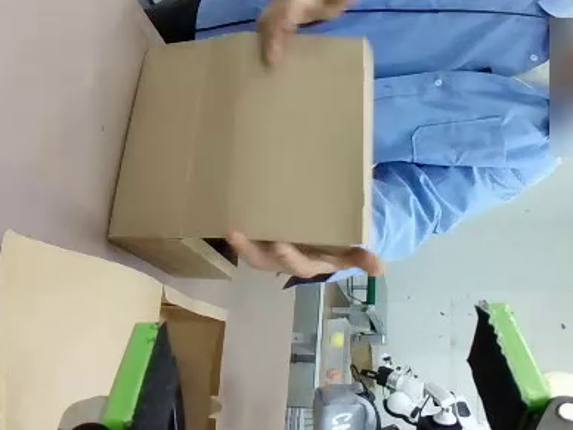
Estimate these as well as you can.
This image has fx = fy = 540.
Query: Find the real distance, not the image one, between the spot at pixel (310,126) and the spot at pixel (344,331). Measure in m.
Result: Around 1.861m.
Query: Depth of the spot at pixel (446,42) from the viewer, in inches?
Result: It's about 27.0in away.
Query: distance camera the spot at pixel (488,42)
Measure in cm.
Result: Roughly 67.3cm.
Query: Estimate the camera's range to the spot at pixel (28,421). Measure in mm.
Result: Around 309mm.
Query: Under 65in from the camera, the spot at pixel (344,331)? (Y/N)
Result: N
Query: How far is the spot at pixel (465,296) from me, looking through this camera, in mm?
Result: Somewhere near 3476mm.
